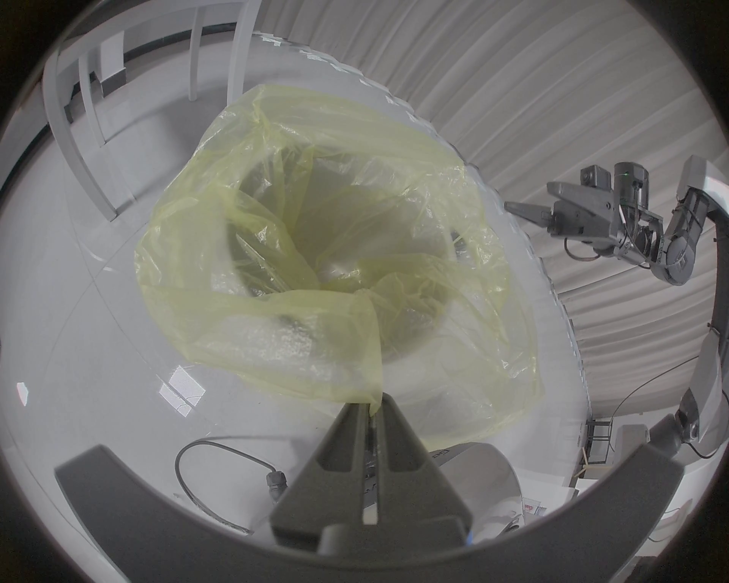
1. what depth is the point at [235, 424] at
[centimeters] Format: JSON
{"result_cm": 24.9}
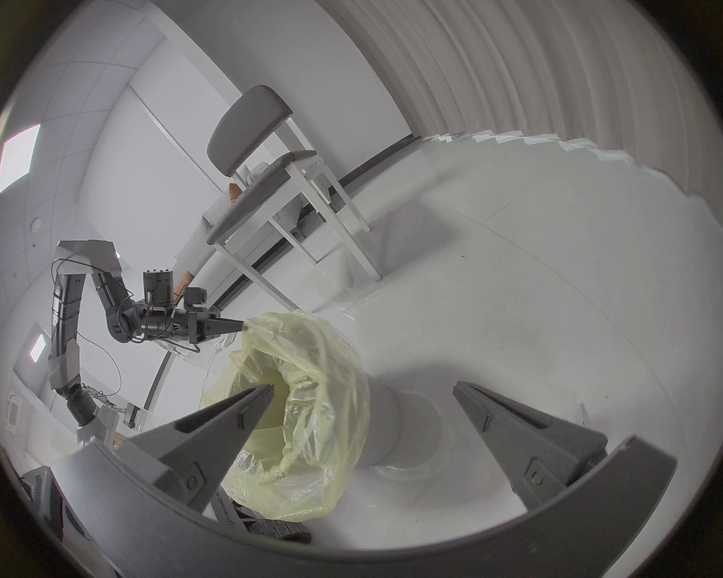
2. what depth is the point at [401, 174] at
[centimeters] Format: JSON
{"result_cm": 120.4}
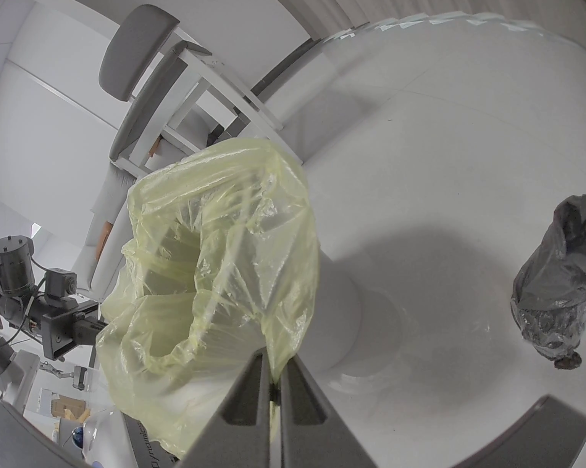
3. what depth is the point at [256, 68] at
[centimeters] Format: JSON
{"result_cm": 160.7}
